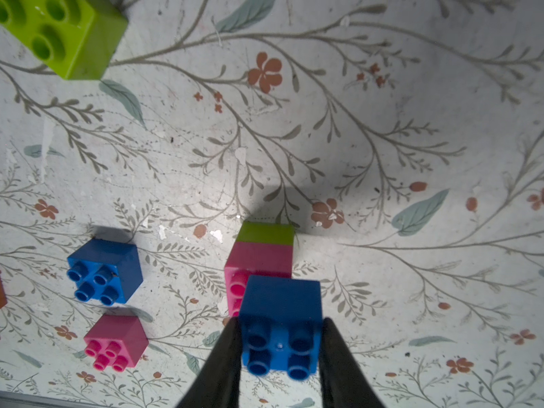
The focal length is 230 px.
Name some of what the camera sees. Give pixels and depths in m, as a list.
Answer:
- lime green plastic brick (267, 233): 0.133 m
- blue square studded plastic brick (282, 310): 0.089 m
- pink square plastic brick (258, 260): 0.115 m

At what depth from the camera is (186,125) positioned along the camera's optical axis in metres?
0.121

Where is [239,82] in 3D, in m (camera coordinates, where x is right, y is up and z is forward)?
(-0.015, 0.054, 0.109)

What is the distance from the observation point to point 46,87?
123 mm

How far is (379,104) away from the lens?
10.4cm

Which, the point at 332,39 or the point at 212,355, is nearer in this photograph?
the point at 212,355

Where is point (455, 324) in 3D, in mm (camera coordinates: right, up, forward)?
(129, -79, 155)

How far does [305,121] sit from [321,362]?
97 millimetres

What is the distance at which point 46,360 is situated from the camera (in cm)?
23.9

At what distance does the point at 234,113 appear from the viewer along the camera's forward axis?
11.5 centimetres

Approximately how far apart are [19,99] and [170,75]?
0.285 ft

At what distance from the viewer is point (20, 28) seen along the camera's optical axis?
3.68 inches

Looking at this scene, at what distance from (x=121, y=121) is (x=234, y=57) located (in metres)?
0.069

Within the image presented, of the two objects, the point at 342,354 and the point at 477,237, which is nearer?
the point at 342,354

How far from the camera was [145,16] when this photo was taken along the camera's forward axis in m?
0.103

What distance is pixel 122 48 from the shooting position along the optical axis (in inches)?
4.32

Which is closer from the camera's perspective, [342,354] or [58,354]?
[342,354]

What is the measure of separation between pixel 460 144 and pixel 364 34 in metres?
0.068
